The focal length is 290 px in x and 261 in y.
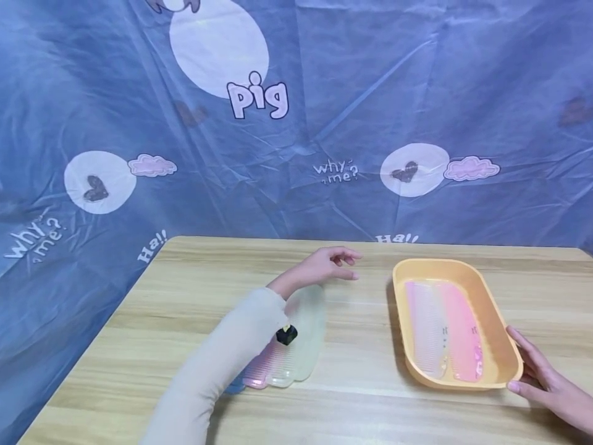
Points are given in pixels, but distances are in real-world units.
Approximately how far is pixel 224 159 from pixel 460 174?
1.483ft

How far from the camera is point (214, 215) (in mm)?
690

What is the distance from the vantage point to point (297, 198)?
0.62 metres

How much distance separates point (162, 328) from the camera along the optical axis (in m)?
0.55

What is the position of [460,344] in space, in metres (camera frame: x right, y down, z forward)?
(0.274, 0.227, 0.460)

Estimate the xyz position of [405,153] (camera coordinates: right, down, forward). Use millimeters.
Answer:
(195, -138, 502)

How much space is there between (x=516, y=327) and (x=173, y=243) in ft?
2.49

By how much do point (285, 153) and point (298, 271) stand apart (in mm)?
246

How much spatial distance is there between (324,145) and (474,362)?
475 mm

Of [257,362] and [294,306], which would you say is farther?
[294,306]

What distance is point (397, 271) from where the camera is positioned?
0.53 meters

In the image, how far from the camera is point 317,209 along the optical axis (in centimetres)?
64.1

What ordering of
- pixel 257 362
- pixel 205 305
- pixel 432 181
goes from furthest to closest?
pixel 205 305, pixel 432 181, pixel 257 362

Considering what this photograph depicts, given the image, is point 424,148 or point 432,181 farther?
point 432,181

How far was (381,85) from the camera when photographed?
1.407 ft

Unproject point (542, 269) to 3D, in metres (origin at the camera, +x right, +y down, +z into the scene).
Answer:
(0.519, 0.111, 0.568)

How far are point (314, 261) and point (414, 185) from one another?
26.5 cm

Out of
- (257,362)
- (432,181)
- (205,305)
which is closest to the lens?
(257,362)

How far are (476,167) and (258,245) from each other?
516 millimetres

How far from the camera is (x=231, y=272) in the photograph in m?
0.67

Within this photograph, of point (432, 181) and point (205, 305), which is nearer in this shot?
point (432, 181)

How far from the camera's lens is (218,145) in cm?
54.4

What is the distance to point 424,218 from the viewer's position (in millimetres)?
609
